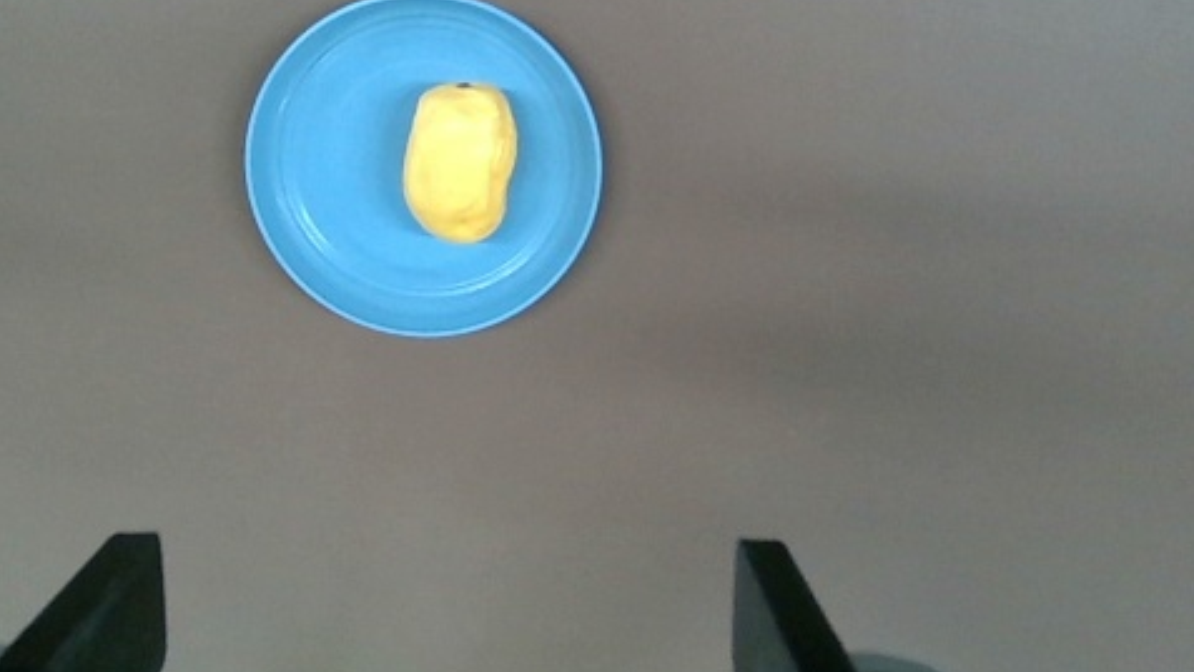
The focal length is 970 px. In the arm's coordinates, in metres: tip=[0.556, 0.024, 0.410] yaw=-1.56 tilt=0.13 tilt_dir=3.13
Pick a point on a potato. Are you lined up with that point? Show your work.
Potato: pixel (462, 129)
Going straight down, the gripper lands at: (497, 149)
Offset right in the picture ≈ -0.019 m
Offset up in the picture ≈ 0.011 m
Picture right, in the arm's axes = (cos(yaw), sin(yaw)) = (cos(-1.56), sin(-1.56)) = (0.011, -1.000)
Picture up, in the arm's axes = (-sin(yaw), cos(yaw)) = (1.000, 0.011)
Move = offset right * picture right + offset up * picture up = -0.019 * (0.011, -1.000) + 0.011 * (1.000, 0.011) = (0.011, 0.019) m
New position = tip + move = (0.556, 0.024) + (0.011, 0.019) = (0.567, 0.043) m
Length of the move = sqrt(0.011^2 + 0.019^2) = 0.022 m
Lined up (within 0.02 m)? 0.022 >= 0.02, so no
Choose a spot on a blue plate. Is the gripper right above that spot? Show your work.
Blue plate: pixel (334, 109)
Going straight down, the gripper lands at: (497, 149)
Offset right in the picture ≈ -0.094 m
Offset up in the picture ≈ 0.017 m
Picture right, in the arm's axes = (cos(yaw), sin(yaw)) = (cos(-1.56), sin(-1.56)) = (0.011, -1.000)
Picture up, in the arm's axes = (-sin(yaw), cos(yaw)) = (1.000, 0.011)
Move = offset right * picture right + offset up * picture up = -0.094 * (0.011, -1.000) + 0.017 * (1.000, 0.011) = (0.016, 0.094) m
New position = tip + move = (0.556, 0.024) + (0.016, 0.094) = (0.572, 0.118) m
Length of the move = sqrt(0.016^2 + 0.094^2) = 0.095 m
Lined up (within 0.02 m)? 0.095 >= 0.02, so no
